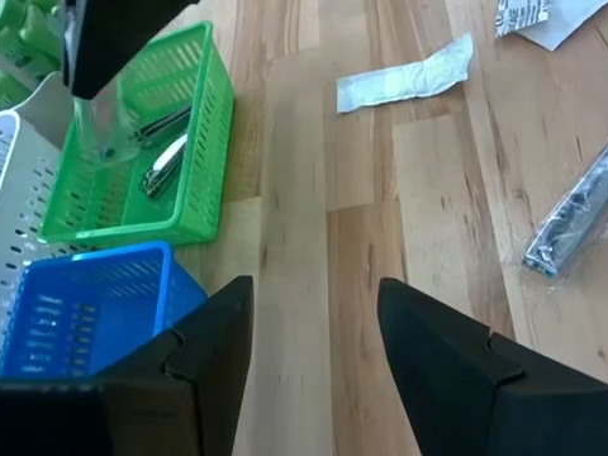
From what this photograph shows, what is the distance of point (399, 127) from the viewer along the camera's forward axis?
25.4 centimetres

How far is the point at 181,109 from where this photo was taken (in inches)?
12.50

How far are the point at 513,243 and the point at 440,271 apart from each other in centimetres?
3.7

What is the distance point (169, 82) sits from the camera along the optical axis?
31.3cm

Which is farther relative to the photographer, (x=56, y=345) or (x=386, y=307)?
(x=56, y=345)

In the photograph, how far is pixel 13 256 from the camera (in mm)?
237

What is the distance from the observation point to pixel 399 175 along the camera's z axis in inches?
9.51

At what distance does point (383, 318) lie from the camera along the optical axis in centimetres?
10.2

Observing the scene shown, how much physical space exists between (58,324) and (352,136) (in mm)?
222

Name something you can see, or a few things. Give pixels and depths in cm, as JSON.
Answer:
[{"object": "blue tray", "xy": [82, 310], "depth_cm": 26.7}]

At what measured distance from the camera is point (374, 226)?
9.27 inches

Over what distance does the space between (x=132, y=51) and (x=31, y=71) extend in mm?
242

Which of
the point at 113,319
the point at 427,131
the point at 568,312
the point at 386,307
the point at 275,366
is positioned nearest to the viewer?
the point at 386,307

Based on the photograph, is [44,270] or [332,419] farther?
[44,270]

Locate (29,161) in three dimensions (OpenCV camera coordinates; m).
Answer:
(-0.179, -0.043, 0.257)

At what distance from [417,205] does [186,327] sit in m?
0.180

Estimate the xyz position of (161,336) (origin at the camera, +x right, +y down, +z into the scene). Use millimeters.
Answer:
(-25, 19, 71)

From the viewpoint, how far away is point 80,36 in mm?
178
